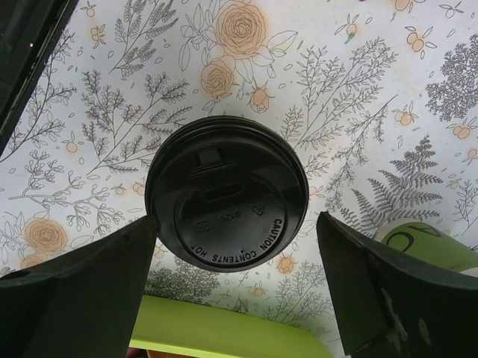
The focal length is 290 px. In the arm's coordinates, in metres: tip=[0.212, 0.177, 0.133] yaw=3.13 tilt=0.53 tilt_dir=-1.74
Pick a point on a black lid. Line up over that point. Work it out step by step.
Black lid: at (228, 189)
Spot straight below the gripper: (236, 216)
Offset right in the picture ≈ -0.004 m
Offset up in the picture ≈ 0.016 m
Picture right, in the arm's axes = (cos(yaw), sin(yaw)) = (cos(3.13), sin(3.13)) = (-1.000, 0.012)
Picture up, in the arm's axes = (-sin(yaw), cos(yaw)) = (-0.012, -1.000)
Move = offset right × picture right + offset up × picture up = -0.004 × (-1.000, 0.012) + 0.016 × (-0.012, -1.000) = (0.004, -0.016) m
Goal = tip + move = (0.212, 0.177) + (0.004, -0.016) = (0.216, 0.161) m
Distance to move = √(0.004² + (-0.016)²) = 0.016 m
Lined up before the move (within 0.02 m)? 0.016 < 0.02, so yes
